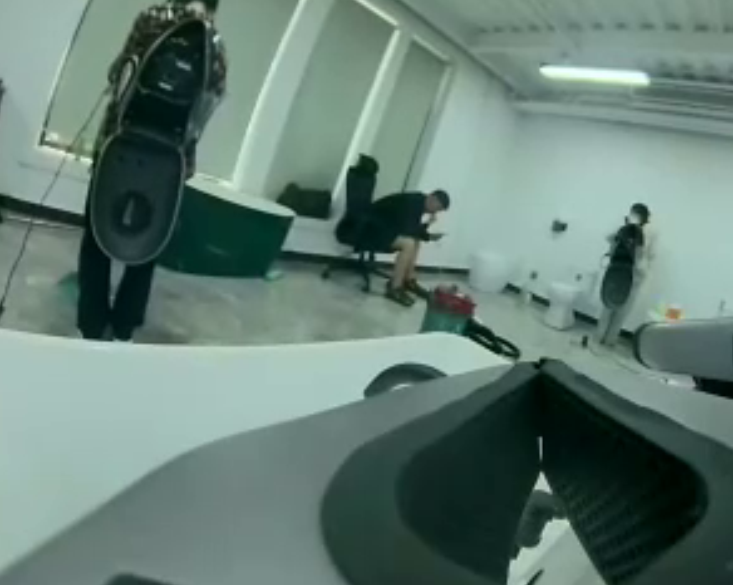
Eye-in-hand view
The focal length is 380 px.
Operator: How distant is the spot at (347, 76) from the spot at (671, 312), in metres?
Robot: 3.99 m
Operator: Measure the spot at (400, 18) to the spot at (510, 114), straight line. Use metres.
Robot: 2.06 m
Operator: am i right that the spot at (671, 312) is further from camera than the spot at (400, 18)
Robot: no
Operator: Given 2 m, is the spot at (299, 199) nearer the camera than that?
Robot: no
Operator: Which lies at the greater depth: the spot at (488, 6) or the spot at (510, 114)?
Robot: the spot at (510, 114)
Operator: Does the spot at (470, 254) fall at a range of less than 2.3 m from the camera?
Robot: no
